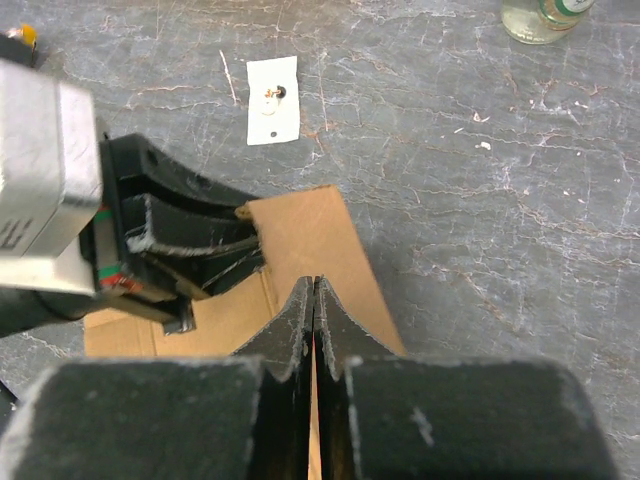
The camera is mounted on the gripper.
What depth does the camera see point x=245, y=75 at?
~352 millimeters
What depth does the camera see point x=368, y=187 at?
~297 millimeters
What depth does the camera see point x=319, y=261 at?
~185 millimeters
What depth does the camera see point x=583, y=308 at?
~245 millimeters
What depth does the camera see point x=191, y=258 at?
~201 millimeters
